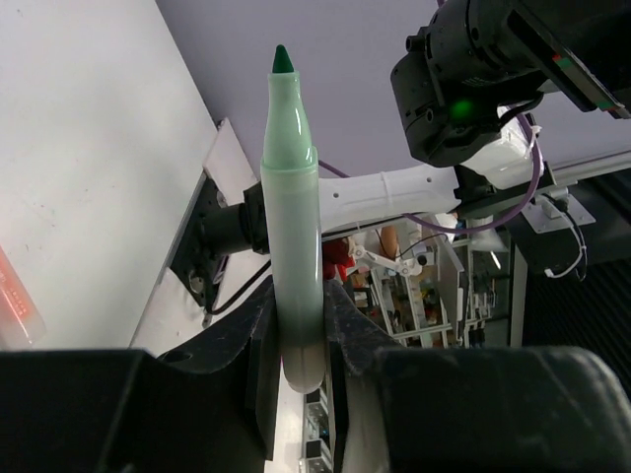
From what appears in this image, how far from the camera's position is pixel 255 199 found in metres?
0.46

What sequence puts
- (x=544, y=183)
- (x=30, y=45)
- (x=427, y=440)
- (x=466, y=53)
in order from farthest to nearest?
(x=544, y=183) > (x=30, y=45) > (x=466, y=53) > (x=427, y=440)

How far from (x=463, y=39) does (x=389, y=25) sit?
488 millimetres

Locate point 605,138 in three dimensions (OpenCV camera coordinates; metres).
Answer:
(0.551, -0.199, 0.730)

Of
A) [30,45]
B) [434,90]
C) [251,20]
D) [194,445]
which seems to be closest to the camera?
[194,445]

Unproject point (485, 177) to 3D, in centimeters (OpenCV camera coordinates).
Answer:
(20.3, -7.8, 46.6)

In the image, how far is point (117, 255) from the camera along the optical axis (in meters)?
0.34

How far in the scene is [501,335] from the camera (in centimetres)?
470.3

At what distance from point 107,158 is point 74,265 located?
118 mm

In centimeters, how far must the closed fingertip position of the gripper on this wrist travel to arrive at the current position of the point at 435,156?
16.2

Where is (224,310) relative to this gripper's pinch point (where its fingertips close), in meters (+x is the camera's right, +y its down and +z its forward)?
(-0.121, 0.076, 0.369)

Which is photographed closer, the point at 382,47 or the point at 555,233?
the point at 382,47

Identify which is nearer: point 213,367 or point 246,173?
point 213,367

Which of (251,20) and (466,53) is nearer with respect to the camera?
(466,53)

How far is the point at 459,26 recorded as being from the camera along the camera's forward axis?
19.7cm

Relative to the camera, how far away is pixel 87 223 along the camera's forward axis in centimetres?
31.4

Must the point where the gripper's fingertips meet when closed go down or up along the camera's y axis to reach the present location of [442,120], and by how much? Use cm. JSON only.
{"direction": "up", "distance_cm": 9.4}

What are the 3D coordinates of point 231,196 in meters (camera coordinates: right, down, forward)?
(-0.144, -0.076, 0.639)

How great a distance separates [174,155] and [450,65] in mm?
372

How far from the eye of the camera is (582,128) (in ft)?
2.35

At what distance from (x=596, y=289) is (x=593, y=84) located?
374.5 centimetres

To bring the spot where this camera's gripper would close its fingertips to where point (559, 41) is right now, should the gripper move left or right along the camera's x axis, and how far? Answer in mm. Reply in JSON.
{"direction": "right", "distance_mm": 83}

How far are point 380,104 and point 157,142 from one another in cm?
41.1

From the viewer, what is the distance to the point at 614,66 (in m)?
0.13

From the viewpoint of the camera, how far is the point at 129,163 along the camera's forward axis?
15.34 inches

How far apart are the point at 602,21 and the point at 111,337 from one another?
0.35m

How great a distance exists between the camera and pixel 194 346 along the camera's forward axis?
81 millimetres
